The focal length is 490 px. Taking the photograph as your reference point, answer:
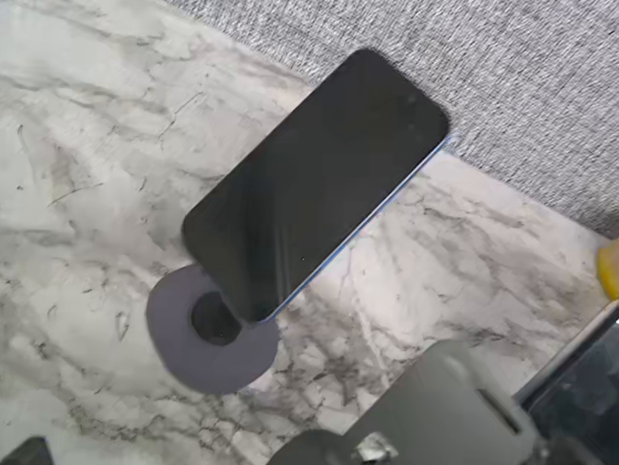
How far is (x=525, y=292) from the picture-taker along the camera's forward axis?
0.481 meters

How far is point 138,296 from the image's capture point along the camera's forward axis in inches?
11.68

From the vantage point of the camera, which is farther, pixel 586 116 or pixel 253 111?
pixel 586 116

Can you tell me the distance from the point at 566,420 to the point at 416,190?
249mm

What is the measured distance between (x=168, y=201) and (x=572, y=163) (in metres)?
0.504

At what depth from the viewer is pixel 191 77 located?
437 millimetres

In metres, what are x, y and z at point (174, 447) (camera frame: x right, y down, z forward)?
(-0.069, 0.101, 0.262)

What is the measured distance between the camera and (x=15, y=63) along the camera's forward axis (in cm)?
35.1

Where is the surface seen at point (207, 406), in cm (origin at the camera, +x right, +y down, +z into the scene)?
(-5.7, 8.8, 28.1)

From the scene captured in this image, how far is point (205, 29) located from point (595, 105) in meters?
0.442

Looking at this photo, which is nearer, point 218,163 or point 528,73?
point 218,163

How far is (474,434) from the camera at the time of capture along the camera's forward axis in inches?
8.96

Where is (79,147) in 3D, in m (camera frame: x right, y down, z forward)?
(-0.162, -0.057, 0.337)

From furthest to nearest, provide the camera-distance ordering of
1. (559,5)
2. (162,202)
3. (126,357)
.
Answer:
(559,5)
(162,202)
(126,357)

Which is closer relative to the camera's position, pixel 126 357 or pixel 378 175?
pixel 378 175

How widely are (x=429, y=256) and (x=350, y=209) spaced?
0.216 metres

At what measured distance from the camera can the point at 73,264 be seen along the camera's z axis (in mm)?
289

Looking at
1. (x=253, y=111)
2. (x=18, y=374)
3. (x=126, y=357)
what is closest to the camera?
(x=18, y=374)

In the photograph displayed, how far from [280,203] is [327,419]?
13.4 cm

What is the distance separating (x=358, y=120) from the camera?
25.7 centimetres

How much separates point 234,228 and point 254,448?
0.374ft

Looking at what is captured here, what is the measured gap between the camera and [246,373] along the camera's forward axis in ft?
0.991

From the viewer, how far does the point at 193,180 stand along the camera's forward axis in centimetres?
36.8
